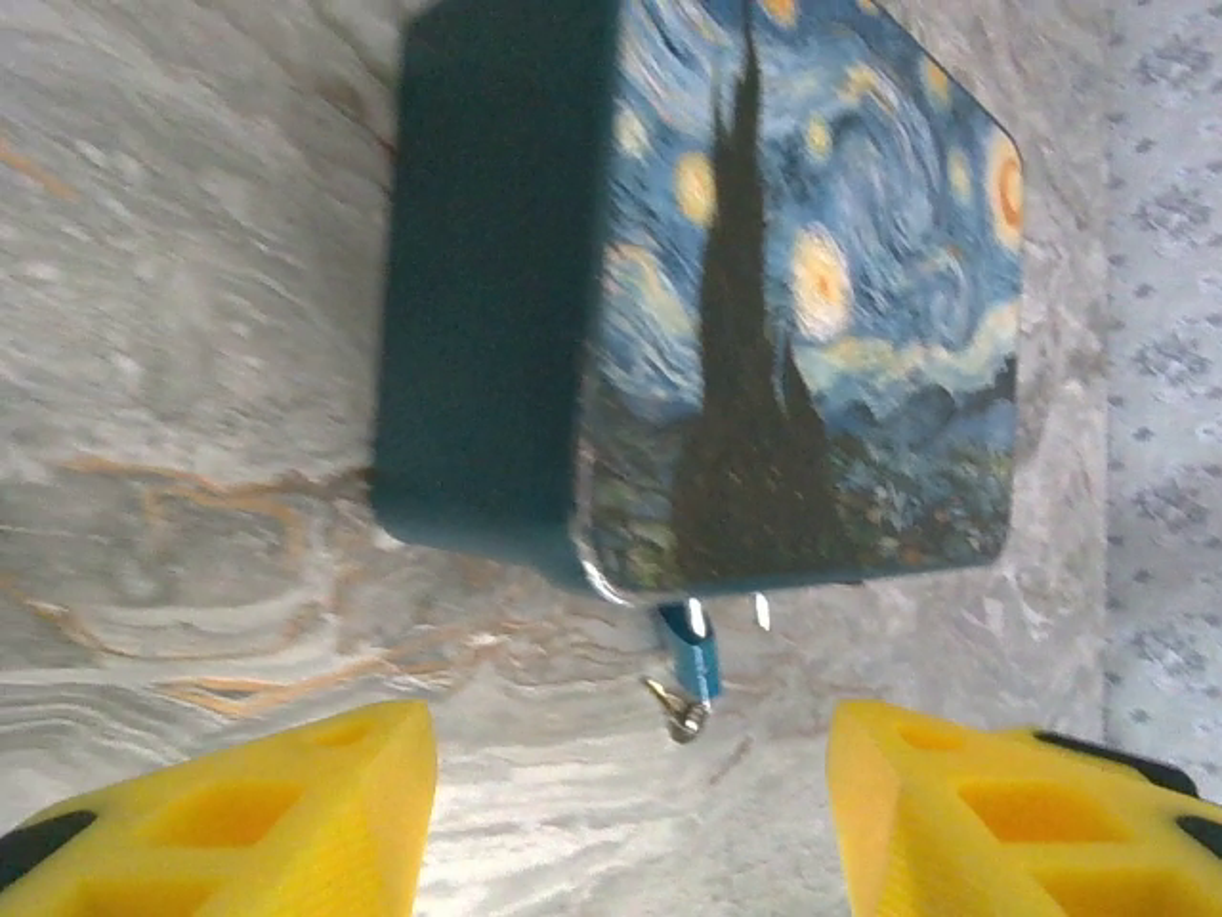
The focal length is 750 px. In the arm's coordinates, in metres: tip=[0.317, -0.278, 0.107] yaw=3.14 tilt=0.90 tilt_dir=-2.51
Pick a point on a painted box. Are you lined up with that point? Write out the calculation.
Painted box: at (707, 277)
Where the gripper would land if it went straight down: (324, 637)
Error right in the image: about 0.032 m
Error up in the image: about 0.066 m
Image right, in the arm's axes = (cos(yaw), sin(yaw)) = (cos(3.14), sin(3.14)) = (-1.000, 0.002)
Image up, in the arm's axes = (-sin(yaw), cos(yaw)) = (-0.002, -1.000)
Move = error right * image right + error up * image up = 0.032 * (-1.000, 0.002) + 0.066 * (-0.002, -1.000) = (-0.032, -0.066) m
Goal = tip + move = (0.317, -0.278) + (-0.032, -0.066) = (0.285, -0.344) m
Length of the move = sqrt((-0.032)^2 + (-0.066)^2) = 0.073 m
Lined up (within 0.02 m)? 0.073 >= 0.02, so no
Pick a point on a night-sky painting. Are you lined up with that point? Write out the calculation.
Night-sky painting: at (799, 419)
Where the gripper would land if it went straight down: (324, 637)
Error right in the image: about 0.061 m
Error up in the image: about 0.044 m
Image right, in the arm's axes = (cos(yaw), sin(yaw)) = (cos(3.14), sin(3.14)) = (-1.000, 0.002)
Image up, in the arm's axes = (-sin(yaw), cos(yaw)) = (-0.002, -1.000)
Move = error right * image right + error up * image up = 0.061 * (-1.000, 0.002) + 0.044 * (-0.002, -1.000) = (-0.061, -0.044) m
Goal = tip + move = (0.317, -0.278) + (-0.061, -0.044) = (0.256, -0.322) m
Length of the move = sqrt((-0.061)^2 + (-0.044)^2) = 0.075 m
Lined up (within 0.02 m)? 0.075 >= 0.02, so no
